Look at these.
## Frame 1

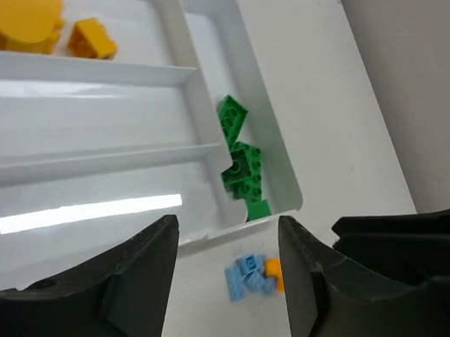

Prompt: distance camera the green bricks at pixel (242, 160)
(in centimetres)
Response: Around 34.9 cm.

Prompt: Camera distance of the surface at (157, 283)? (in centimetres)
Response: I'd say 11.2 cm.

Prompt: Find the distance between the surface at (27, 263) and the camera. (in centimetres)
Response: Estimated at 23.1 cm.

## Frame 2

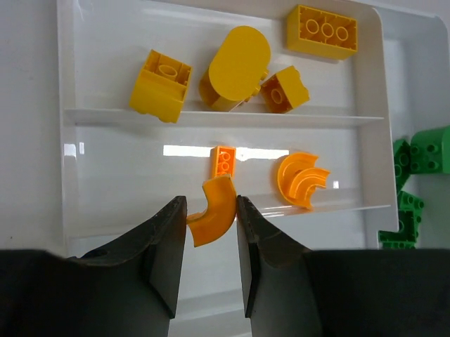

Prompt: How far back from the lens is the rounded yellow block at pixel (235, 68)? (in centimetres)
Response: It's 20.4 cm away.

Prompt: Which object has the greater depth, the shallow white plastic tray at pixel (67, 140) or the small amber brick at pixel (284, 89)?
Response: The farther one is the small amber brick.

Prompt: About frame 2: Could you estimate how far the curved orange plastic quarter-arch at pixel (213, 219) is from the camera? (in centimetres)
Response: That's 14.8 cm.

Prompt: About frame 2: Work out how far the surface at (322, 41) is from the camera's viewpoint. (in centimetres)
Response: I'd estimate 24.6 cm.

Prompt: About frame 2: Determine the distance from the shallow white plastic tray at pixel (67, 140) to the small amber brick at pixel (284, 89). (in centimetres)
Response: 16.0 cm or so.

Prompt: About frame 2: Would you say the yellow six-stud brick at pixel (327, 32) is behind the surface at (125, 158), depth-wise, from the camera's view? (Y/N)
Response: Y.

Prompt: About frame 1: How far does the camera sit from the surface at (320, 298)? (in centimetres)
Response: 7.4 cm from the camera.

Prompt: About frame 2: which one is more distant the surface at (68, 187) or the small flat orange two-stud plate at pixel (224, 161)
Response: The small flat orange two-stud plate at pixel (224, 161) sits farther back.

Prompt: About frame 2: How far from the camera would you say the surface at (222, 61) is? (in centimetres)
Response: Somewhere near 20.1 cm.

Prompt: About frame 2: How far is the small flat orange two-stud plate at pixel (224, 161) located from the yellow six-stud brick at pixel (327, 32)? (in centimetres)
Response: That's roughly 15.4 cm.

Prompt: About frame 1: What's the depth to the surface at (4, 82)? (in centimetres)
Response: 26.2 cm or so.

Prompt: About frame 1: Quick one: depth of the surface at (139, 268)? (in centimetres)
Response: Roughly 9.5 cm from the viewpoint.

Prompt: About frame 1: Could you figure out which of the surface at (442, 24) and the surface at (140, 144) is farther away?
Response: The surface at (442, 24) is the farther one.

